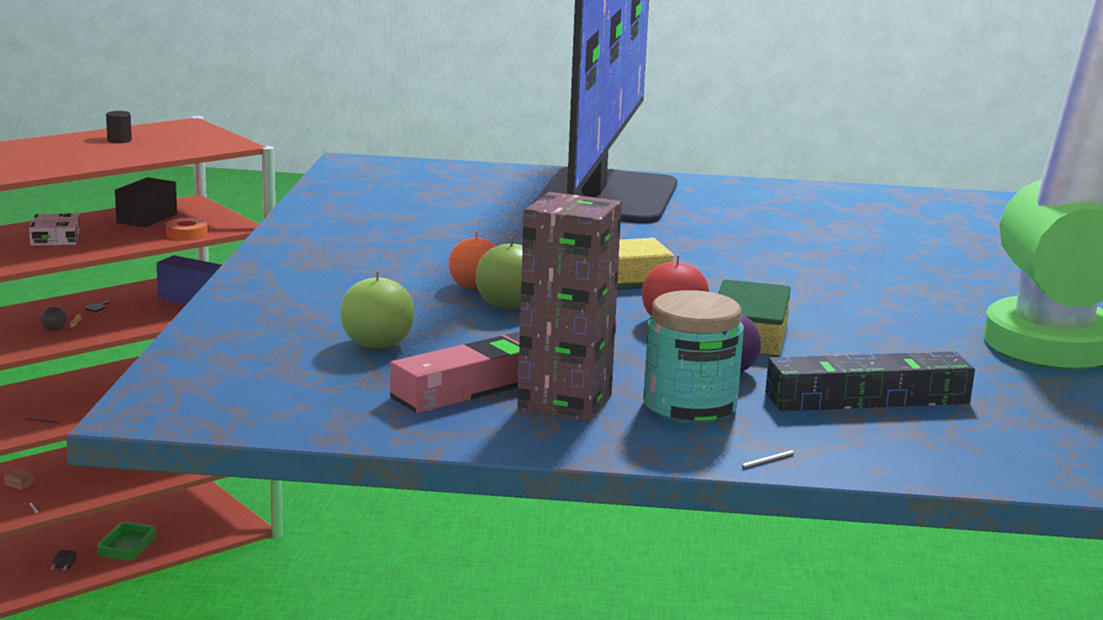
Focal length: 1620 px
* **measured depth of the spot at column 598, row 132:** 2.0 m
* **measured depth of the jar at pixel column 693, row 356:** 1.5 m
* **measured depth of the spot at column 701, row 396:** 1.5 m
